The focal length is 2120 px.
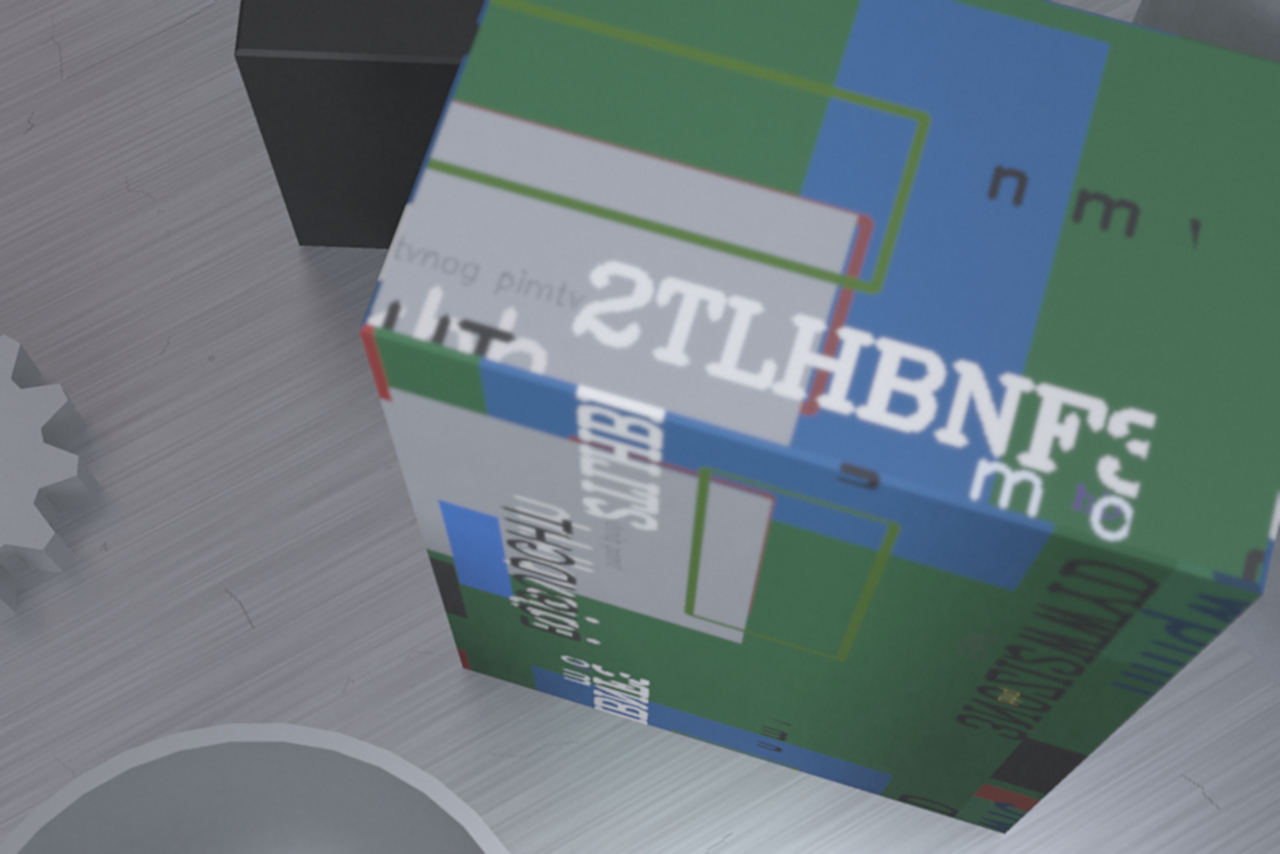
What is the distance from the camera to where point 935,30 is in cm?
24.7

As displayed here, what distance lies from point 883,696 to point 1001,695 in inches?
0.97

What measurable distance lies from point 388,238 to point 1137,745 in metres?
0.170

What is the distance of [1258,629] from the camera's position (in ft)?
1.244

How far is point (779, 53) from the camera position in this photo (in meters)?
0.246

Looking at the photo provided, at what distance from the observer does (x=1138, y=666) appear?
26.2 cm

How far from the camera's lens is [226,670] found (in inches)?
15.24

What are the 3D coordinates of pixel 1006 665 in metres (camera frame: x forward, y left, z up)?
(0.279, -0.048, -0.031)

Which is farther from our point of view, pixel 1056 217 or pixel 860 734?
pixel 860 734

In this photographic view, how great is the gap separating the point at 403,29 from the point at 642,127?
11.5 centimetres

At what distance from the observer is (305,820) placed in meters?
0.362

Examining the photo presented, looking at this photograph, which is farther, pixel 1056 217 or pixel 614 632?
pixel 614 632

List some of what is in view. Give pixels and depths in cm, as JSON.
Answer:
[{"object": "box", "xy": [843, 374], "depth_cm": 23.2}]

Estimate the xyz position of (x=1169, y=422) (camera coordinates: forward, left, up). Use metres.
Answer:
(0.231, -0.058, 0.000)

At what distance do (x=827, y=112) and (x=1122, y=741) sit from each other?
181mm

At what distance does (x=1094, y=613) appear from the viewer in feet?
0.814

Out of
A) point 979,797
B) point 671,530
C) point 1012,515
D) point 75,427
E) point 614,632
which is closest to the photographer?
point 1012,515

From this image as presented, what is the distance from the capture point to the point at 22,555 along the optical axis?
0.385 meters
